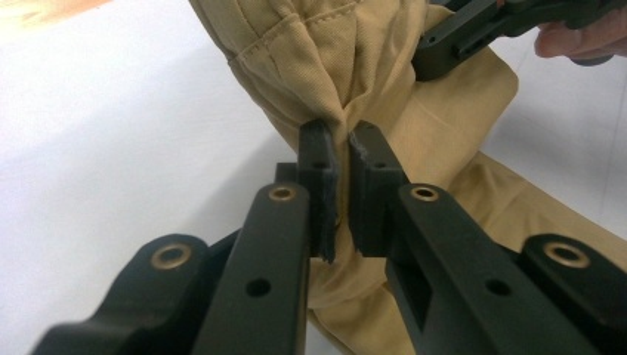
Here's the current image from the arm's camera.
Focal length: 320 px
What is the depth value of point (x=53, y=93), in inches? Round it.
8 in
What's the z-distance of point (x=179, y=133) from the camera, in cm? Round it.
20 cm
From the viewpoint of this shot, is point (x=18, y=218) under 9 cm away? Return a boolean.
false
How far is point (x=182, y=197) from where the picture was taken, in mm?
182 mm
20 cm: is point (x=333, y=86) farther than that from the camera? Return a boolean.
false
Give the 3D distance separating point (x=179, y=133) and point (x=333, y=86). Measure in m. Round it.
0.14 m
